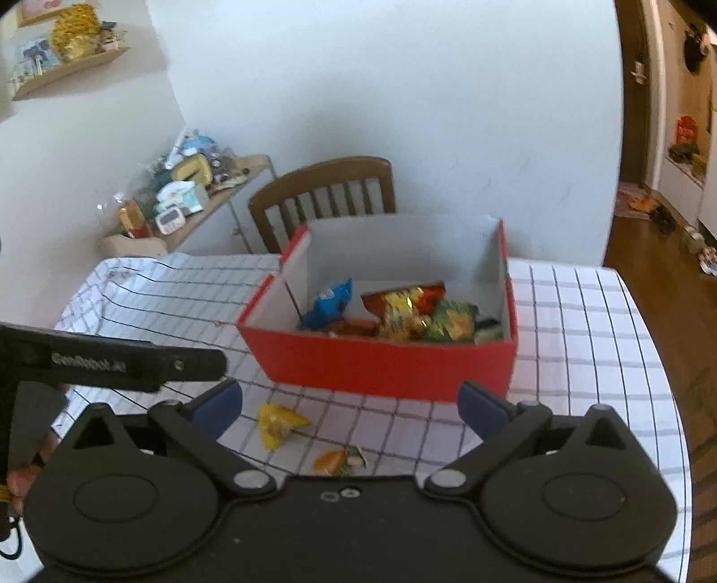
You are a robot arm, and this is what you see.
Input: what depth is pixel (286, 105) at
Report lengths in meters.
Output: 1.02 meters
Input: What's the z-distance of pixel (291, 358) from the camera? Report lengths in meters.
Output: 0.35 meters
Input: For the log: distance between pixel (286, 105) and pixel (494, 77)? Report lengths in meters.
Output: 0.71 meters
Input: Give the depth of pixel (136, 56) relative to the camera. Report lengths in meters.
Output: 0.80 meters
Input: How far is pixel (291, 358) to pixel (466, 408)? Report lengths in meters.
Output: 0.26 meters
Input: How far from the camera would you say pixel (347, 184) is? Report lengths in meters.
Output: 1.02 meters
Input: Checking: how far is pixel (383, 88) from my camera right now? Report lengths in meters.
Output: 0.91 meters
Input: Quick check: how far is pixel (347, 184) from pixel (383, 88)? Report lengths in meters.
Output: 0.35 meters
